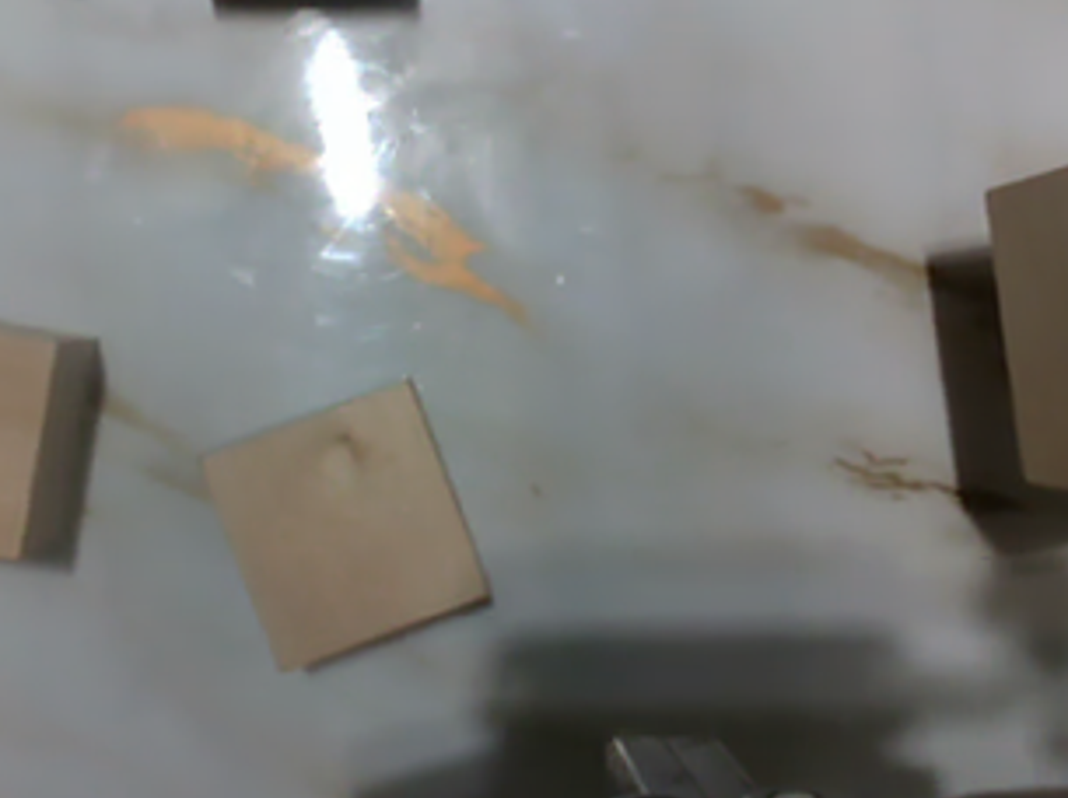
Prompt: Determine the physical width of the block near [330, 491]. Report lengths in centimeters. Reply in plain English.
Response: 4.8 cm wide.

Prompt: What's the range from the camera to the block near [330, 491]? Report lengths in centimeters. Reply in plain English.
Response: Around 33.7 cm.

